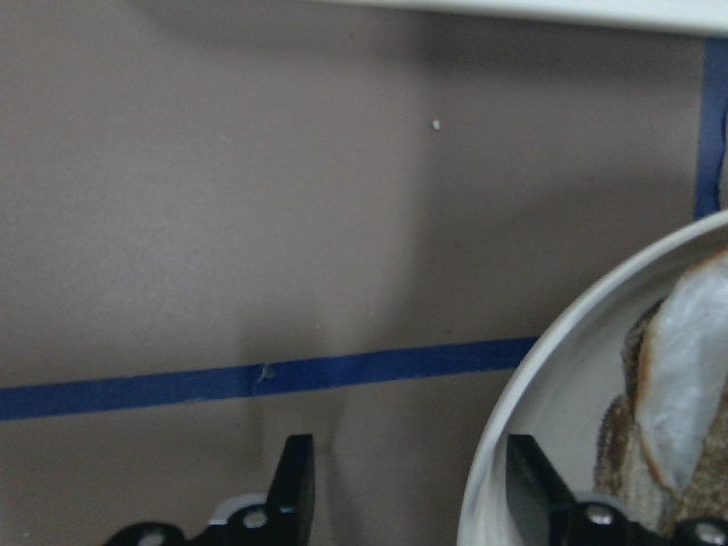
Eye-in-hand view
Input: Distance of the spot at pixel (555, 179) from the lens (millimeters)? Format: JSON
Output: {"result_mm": 156}
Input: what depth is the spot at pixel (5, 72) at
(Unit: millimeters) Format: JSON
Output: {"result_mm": 134}
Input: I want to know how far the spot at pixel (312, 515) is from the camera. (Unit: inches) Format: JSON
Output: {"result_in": 6.1}
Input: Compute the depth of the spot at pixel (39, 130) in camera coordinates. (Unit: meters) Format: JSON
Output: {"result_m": 0.137}
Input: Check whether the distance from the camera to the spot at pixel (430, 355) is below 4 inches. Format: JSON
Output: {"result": false}
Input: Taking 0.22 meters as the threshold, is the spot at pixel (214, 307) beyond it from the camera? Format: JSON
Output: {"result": false}
